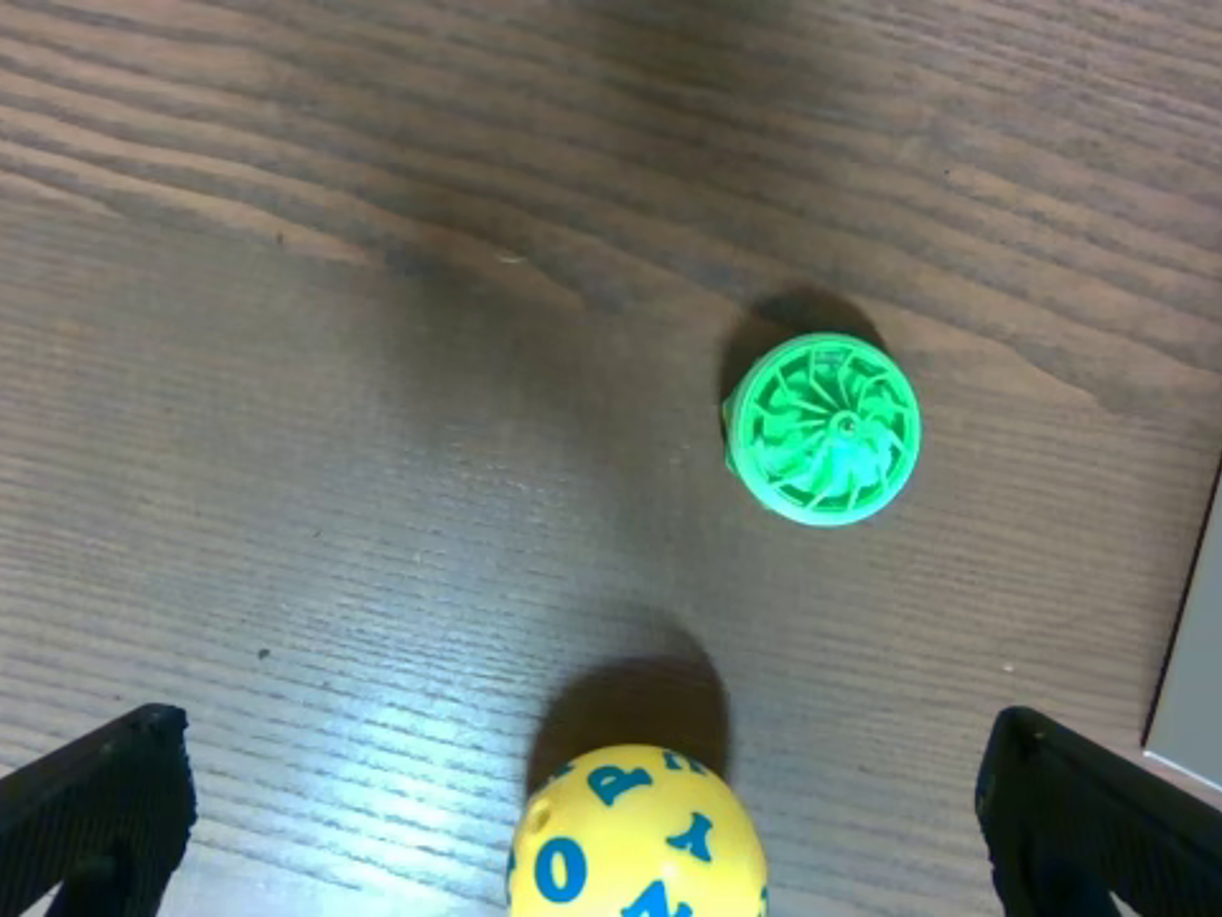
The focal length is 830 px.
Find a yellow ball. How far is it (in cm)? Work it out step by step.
Pixel: (632, 844)
Edges: (518, 831), (754, 831)
Apparent span = 754 - 518 = 236 px
Actual span ~ 5.8 cm
Depth = focal length * actual span / apparent span = 830 * 5.8 / 236 = 20.4 cm
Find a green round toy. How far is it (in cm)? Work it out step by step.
Pixel: (818, 408)
Edges: (758, 362), (893, 497)
Apparent span = sqrt((893 - 758)**2 + (497 - 362)**2) = 191 px
Actual span ~ 5.2 cm
Depth = focal length * actual span / apparent span = 830 * 5.2 / 191 = 22.6 cm
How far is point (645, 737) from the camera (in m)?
0.246
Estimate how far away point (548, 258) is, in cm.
24.3
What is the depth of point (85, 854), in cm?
7.8
